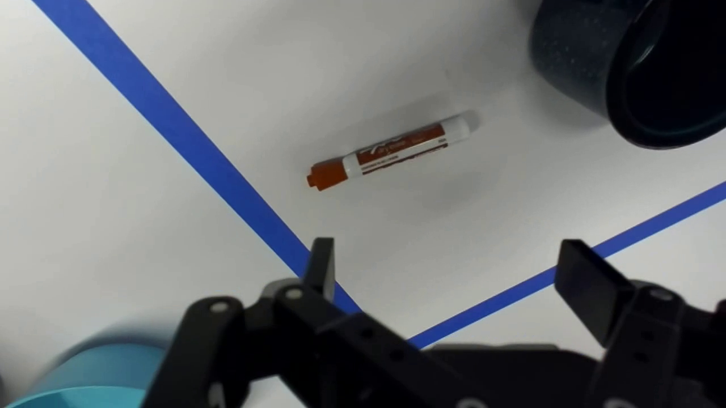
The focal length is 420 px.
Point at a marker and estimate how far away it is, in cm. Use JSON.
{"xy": [447, 132], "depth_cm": 29.3}
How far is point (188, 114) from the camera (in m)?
0.267
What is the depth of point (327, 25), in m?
0.251
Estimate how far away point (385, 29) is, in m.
0.258
